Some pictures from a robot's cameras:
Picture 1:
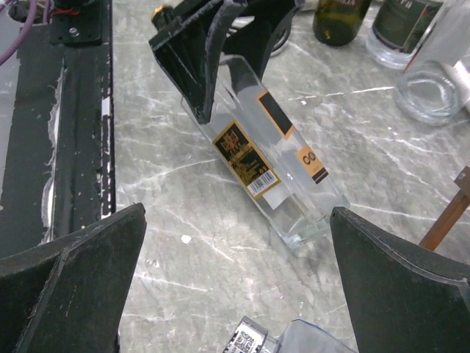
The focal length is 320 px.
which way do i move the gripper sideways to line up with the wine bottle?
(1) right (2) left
(1) right
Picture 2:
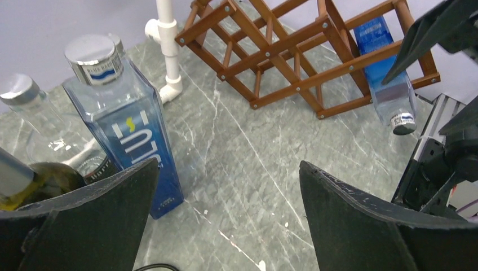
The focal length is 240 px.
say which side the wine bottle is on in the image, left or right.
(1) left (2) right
(1) left
